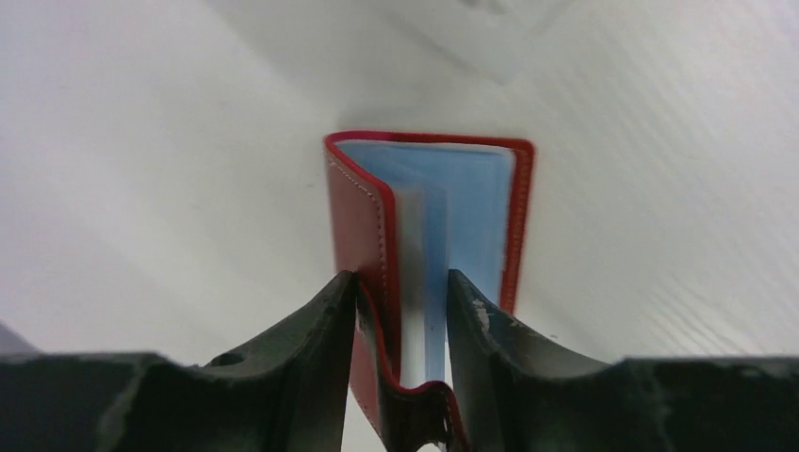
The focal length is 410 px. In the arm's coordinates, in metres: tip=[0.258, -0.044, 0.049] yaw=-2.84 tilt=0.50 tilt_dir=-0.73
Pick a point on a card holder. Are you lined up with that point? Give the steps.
Card holder: at (456, 226)
Where the gripper would land: (400, 278)
Offset right in the picture ≈ 0.016 m
Offset up in the picture ≈ 0.011 m
Picture right, in the arm's axes = (cos(yaw), sin(yaw)) = (cos(-2.84), sin(-2.84)) = (-0.955, -0.297)
Picture up, in the arm's axes = (-sin(yaw), cos(yaw)) = (0.297, -0.955)
Move = offset right × picture right + offset up × picture up = 0.016 × (-0.955, -0.297) + 0.011 × (0.297, -0.955) = (-0.012, -0.015) m
New position = tip + move = (0.258, -0.044) + (-0.012, -0.015) = (0.246, -0.059) m
Length of the move = √((-0.012)² + (-0.015)²) = 0.019 m
Lined up (within 0.02 m)? 0.019 < 0.02, so yes
